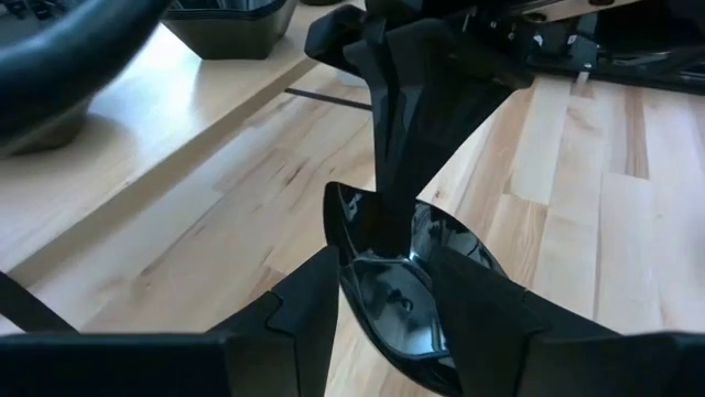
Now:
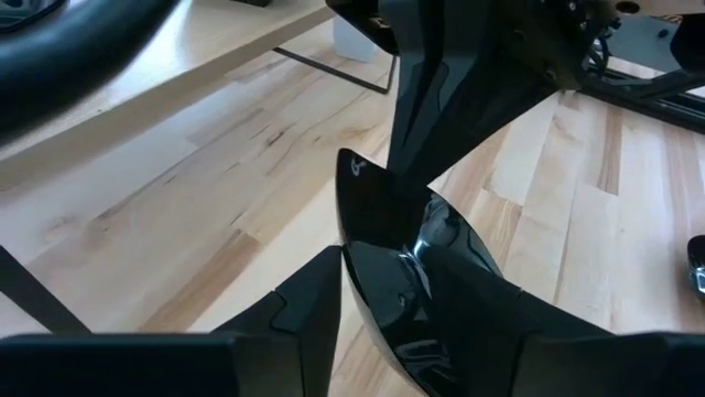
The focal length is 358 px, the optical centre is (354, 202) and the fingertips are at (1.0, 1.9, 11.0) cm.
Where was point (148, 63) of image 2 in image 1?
[165, 131]
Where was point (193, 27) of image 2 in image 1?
[203, 89]
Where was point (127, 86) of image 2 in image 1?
[149, 156]
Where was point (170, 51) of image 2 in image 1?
[184, 116]
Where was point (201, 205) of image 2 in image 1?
[231, 250]
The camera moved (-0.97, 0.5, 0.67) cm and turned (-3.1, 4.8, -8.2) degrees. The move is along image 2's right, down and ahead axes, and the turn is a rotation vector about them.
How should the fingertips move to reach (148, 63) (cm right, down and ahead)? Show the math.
Same point in image 1: (165, 131)
Lens distortion: small, but the point shifts too little to triangulate reliably
Depth: about 18.3 cm
Right of the camera: about -10.7 cm
Down from the camera: about -7.2 cm
Offset = (right, down, depth) - fingertips = (-10.7, -7.2, 18.3) - (1.0, 1.9, 11.0) = (-11.7, -9.1, 7.3) cm
Between the fingers? no
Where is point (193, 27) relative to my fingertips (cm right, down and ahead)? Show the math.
Same point in image 1: (203, 89)
Lens distortion: small, but the point shifts too little to triangulate reliably
Depth: about 21.5 cm
Right of the camera: about -9.8 cm
Down from the camera: about -10.6 cm
Offset = (right, down, depth) - fingertips = (-9.8, -10.6, 21.5) - (1.0, 1.9, 11.0) = (-10.8, -12.5, 10.5) cm
Between the fingers? no
